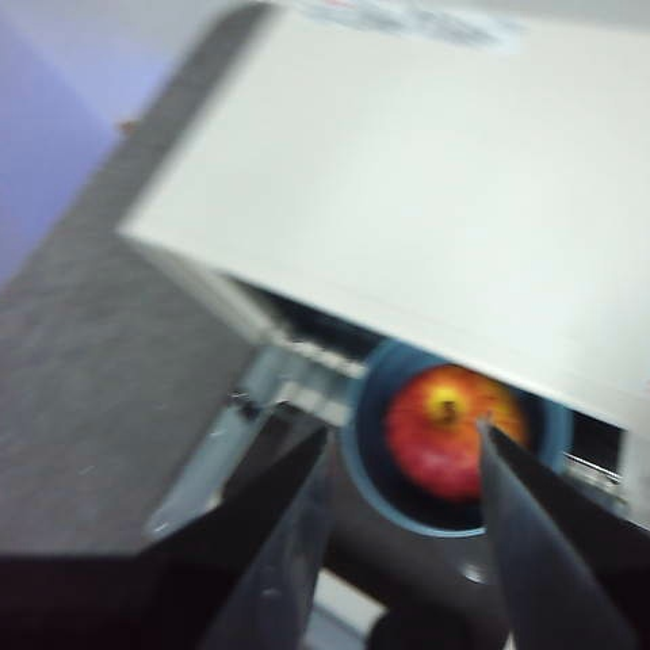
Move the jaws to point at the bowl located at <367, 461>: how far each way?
Left 2.2cm, down 10.9cm

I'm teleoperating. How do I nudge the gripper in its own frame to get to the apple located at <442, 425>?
Right 1.6cm, down 8.6cm, forward 15.1cm

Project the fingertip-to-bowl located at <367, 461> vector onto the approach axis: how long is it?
15.4cm

